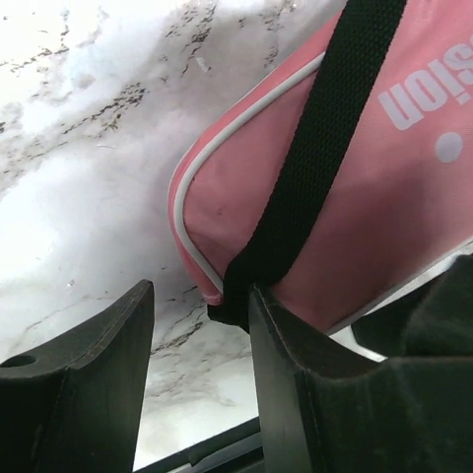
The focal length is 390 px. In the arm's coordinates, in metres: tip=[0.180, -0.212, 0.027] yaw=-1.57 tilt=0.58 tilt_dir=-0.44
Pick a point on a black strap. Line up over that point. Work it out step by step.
Black strap: pixel (367, 25)
Going straight down, the gripper lands at: (200, 289)
Offset right in the picture ≈ 0.051 m
Offset up in the picture ≈ 0.091 m
Picture right, in the arm's axes = (cos(yaw), sin(yaw)) = (cos(-1.57), sin(-1.57)) = (0.001, -1.000)
Picture up, in the arm's axes = (-sin(yaw), cos(yaw)) = (1.000, 0.001)
Move = offset right * picture right + offset up * picture up = 0.051 * (0.001, -1.000) + 0.091 * (1.000, 0.001) = (0.091, -0.051) m
Target = tip + move = (0.180, -0.212) + (0.091, -0.051) = (0.271, -0.263) m
Length of the move = sqrt(0.091^2 + (-0.051)^2) = 0.104 m
Already lined up (within 0.02 m)? 0.104 >= 0.02, so no
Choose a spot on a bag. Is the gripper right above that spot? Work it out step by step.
Bag: pixel (375, 153)
Going straight down, the gripper lands at: (200, 289)
Offset right in the picture ≈ 0.055 m
Offset up in the picture ≈ 0.052 m
Picture right, in the arm's axes = (cos(yaw), sin(yaw)) = (cos(-1.57), sin(-1.57)) = (0.001, -1.000)
Picture up, in the arm's axes = (-sin(yaw), cos(yaw)) = (1.000, 0.001)
Move = offset right * picture right + offset up * picture up = 0.055 * (0.001, -1.000) + 0.052 * (1.000, 0.001) = (0.052, -0.055) m
Target = tip + move = (0.180, -0.212) + (0.052, -0.055) = (0.232, -0.267) m
Length of the move = sqrt(0.052^2 + (-0.055)^2) = 0.076 m
Lined up (within 0.02 m)? 0.076 >= 0.02, so no
